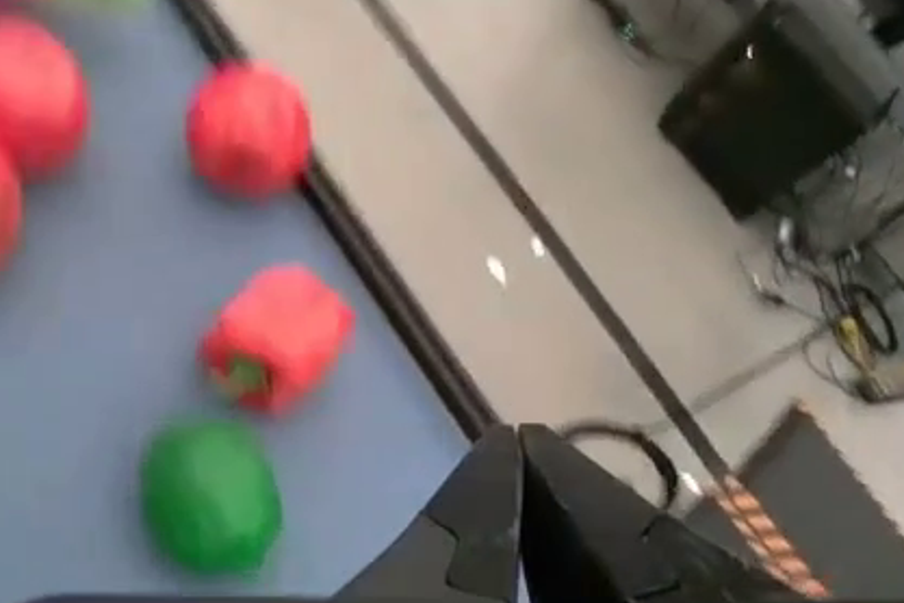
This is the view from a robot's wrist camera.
The width across the crinkled red fruit at (248, 118) works out to 76 mm.
The width across the green lime at (213, 508) works out to 64 mm.
The crinkled red fruit at (248, 118) sits 441 mm from the camera.
The z-distance from the camera to the green lime at (213, 508) is 335 mm.
